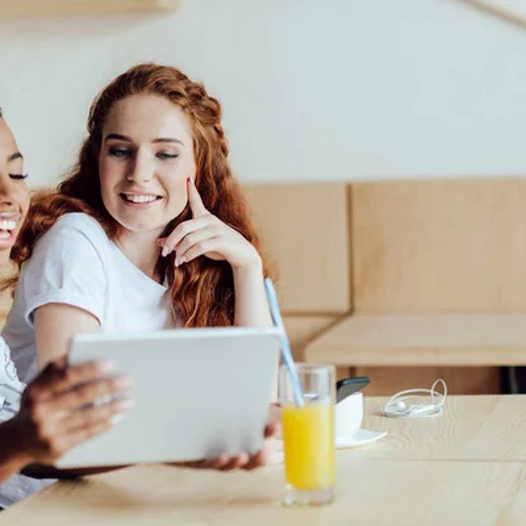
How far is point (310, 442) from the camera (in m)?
1.656
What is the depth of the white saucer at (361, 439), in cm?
197.1
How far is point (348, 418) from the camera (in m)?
1.986
